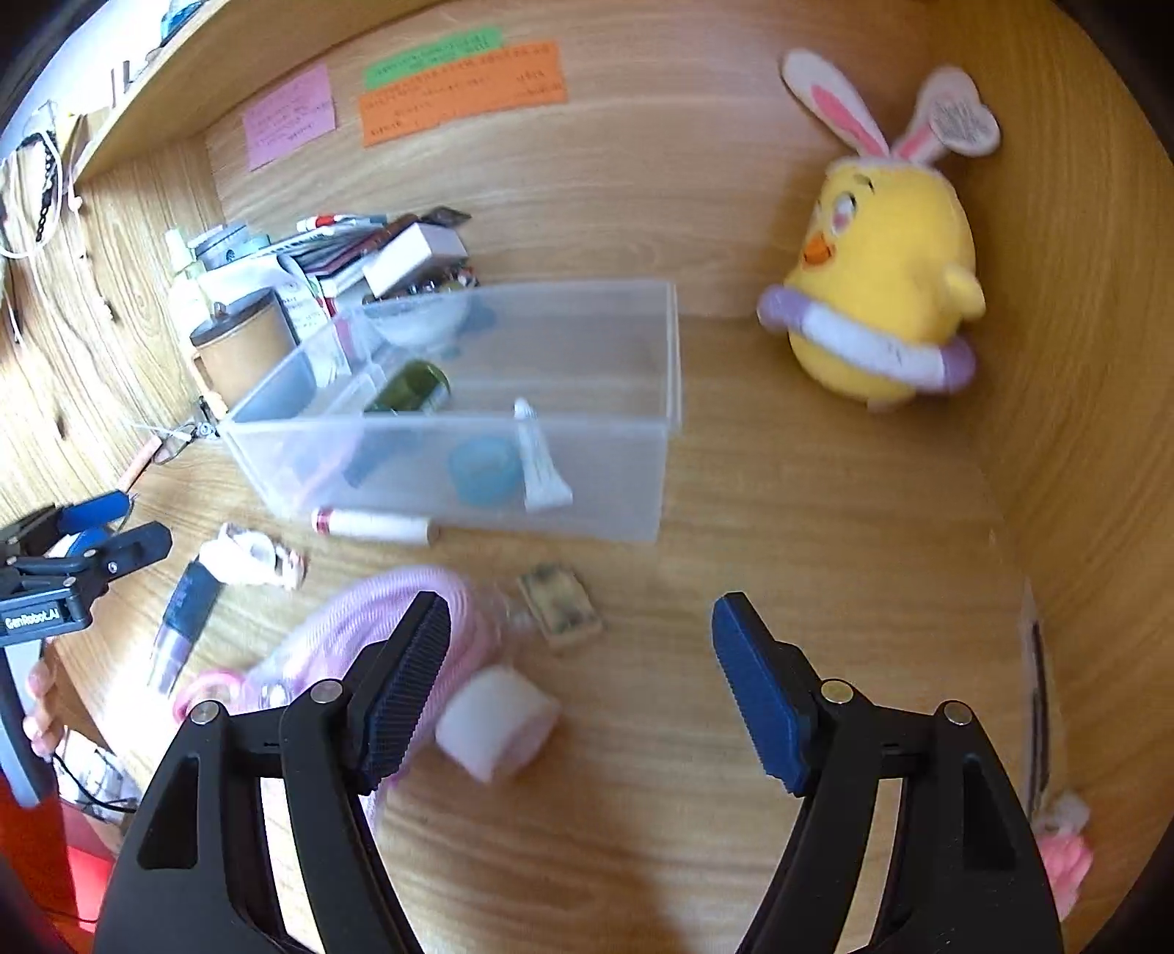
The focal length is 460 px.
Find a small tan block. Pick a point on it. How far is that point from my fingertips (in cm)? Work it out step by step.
Where the fingertips would meet: at (582, 613), depth ≈ 12.9 cm
Small tan block: at (560, 605), depth ≈ 18.3 cm
Forward = object depth − fingertip depth = 18.3 − 12.9 = 5.4 cm
Right of the fingertips ≈ -0.8 cm
Down from the fingertips ≈ 1.1 cm
Straight-line distance = √(forward² + right² + down²) = √(5.4² + (-0.8)² + 1.1²) = 5.6 cm
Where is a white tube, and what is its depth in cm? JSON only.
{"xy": [539, 466], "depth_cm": 18.8}
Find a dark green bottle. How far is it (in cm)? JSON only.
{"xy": [412, 388], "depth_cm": 26.5}
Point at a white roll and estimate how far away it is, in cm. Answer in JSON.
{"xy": [495, 722], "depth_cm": 12.5}
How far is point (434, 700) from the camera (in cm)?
14.2
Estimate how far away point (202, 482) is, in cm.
30.0
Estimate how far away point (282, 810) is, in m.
0.125
